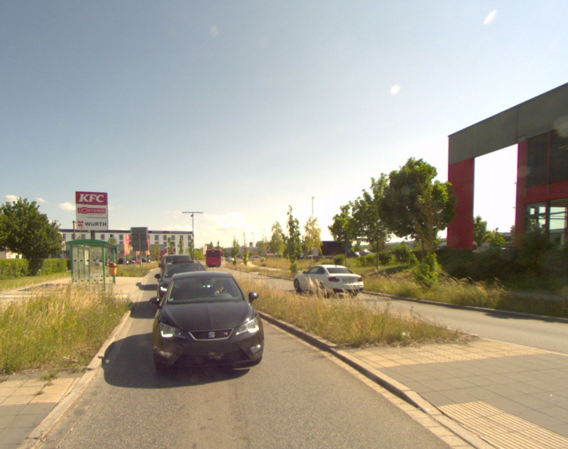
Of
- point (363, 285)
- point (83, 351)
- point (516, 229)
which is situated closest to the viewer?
point (83, 351)

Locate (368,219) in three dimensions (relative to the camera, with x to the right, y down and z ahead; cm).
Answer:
(672, -19, 3053)

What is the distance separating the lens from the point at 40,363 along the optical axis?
15.3 feet

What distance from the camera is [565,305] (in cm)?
1223

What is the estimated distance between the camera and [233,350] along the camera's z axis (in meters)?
4.40

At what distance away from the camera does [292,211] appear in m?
30.7

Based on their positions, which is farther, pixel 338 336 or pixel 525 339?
pixel 525 339

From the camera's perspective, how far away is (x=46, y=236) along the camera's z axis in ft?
86.8

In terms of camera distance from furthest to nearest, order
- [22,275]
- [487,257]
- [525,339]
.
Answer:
[22,275] → [487,257] → [525,339]

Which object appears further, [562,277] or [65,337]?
[562,277]

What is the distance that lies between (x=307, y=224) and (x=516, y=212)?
2182 centimetres

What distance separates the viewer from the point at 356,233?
3079 centimetres

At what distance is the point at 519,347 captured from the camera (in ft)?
23.4

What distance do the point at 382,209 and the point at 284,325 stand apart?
1910 cm

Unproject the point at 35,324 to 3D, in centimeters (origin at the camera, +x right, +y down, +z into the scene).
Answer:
(-483, 190, 588)

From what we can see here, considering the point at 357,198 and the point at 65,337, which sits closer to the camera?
the point at 65,337

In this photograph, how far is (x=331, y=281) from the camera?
15.0 metres

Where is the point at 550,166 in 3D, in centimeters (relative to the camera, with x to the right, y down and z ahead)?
(1714, -348, 2654)

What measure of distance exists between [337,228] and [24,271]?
28146 millimetres

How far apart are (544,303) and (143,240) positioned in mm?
46519

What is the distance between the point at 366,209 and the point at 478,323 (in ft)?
67.5

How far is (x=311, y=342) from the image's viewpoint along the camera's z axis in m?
6.66

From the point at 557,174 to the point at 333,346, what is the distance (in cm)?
2813
